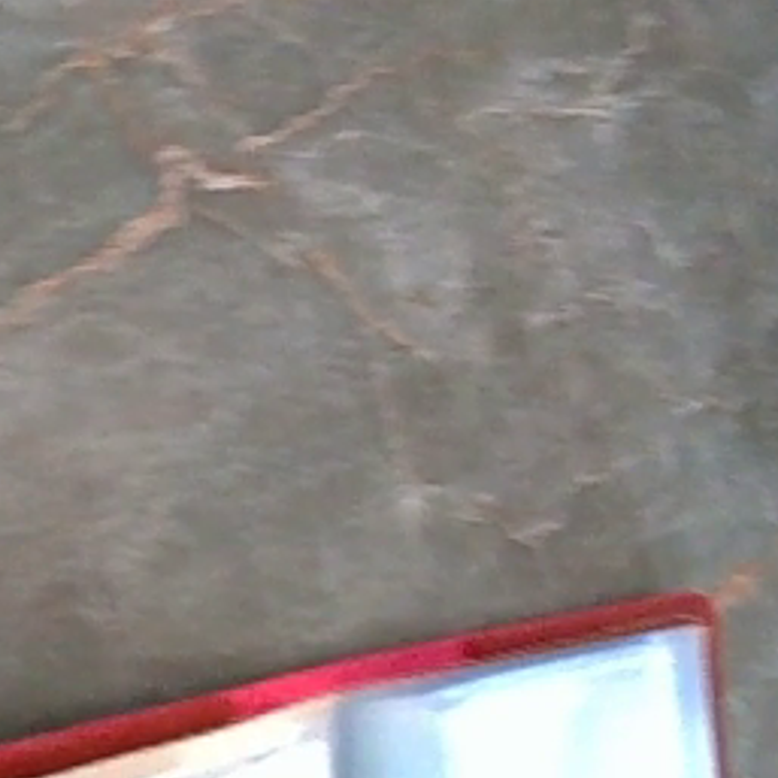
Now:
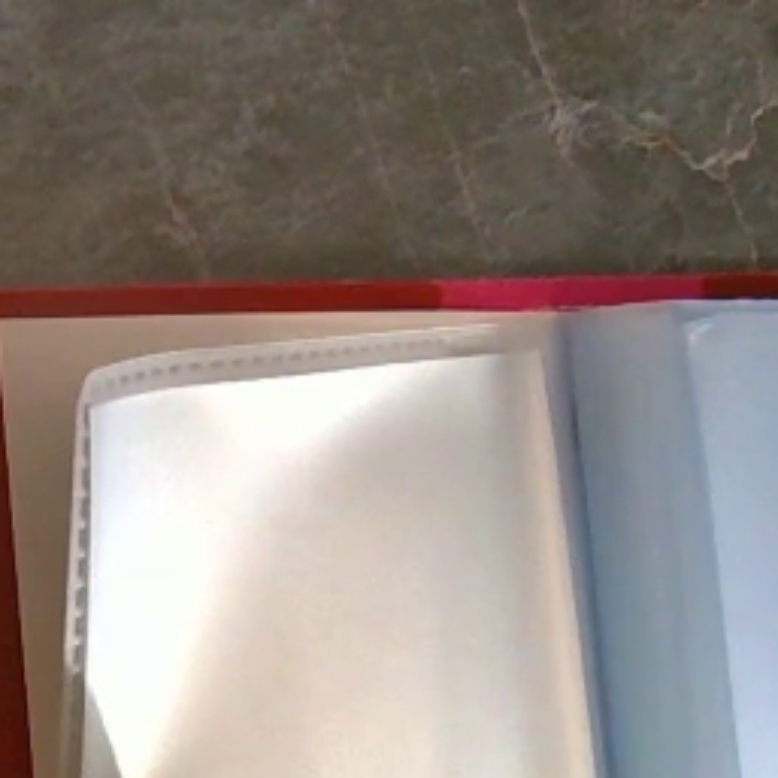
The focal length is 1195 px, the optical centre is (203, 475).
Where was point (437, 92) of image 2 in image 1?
[313, 484]
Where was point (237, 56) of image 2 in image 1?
[155, 461]
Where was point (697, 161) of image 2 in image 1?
[516, 533]
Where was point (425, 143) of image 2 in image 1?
[299, 528]
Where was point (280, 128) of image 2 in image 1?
[183, 520]
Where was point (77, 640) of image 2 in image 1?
out of view
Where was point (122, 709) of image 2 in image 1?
out of view
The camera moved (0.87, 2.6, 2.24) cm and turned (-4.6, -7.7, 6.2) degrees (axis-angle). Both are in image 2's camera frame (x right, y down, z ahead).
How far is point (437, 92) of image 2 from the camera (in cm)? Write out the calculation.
In image 1: (313, 484)
Lens distortion: small
Corrected for the turn = (313, 484) rotated by (4.6, 7.7, -6.2) degrees = (473, 366)
Shift in y = 366 - 92 = 274 px
Pixels from centre = 366 - 475 = -109 px
Depth = (focal length × move down - pixels from centre × move ahead) / shift = (1195 × 2.6 - (-109) × 2.24) / 274 = (3107 - (-244.16)) / 274 = 3351.16 / 274 = 12.2 cm
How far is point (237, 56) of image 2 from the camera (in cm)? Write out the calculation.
In image 1: (155, 461)
Lens distortion: small
Corrected for the turn = (155, 461) rotated by (4.6, 7.7, -6.2) degrees = (309, 361)
Shift in y = 361 - 56 = 305 px
Pixels from centre = 361 - 475 = -114 px
Depth = (focal length × move down - pixels from centre × move ahead) / shift = (1195 × 2.6 - (-114) × 2.24) / 305 = (3107 - (-255.36)) / 305 = 3362.36 / 305 = 11.0 cm
